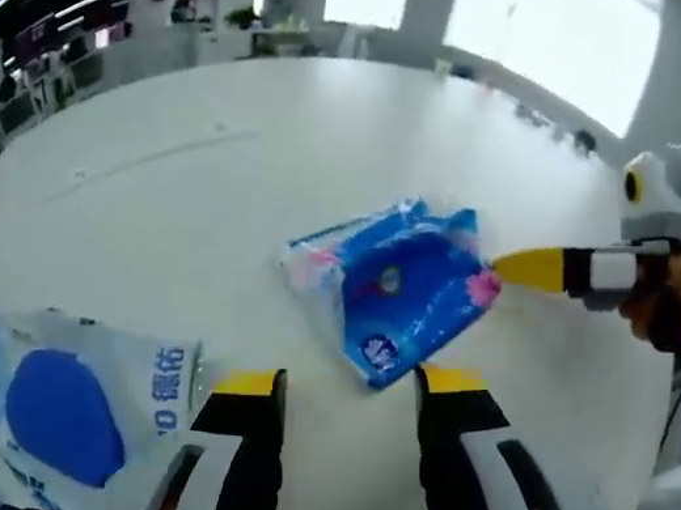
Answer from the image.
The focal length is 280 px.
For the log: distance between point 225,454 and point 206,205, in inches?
7.6 in
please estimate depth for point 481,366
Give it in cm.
14.6 cm
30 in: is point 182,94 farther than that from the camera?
nope
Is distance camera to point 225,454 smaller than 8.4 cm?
yep
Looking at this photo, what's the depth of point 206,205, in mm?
205 mm
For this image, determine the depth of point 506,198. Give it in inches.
11.4 in
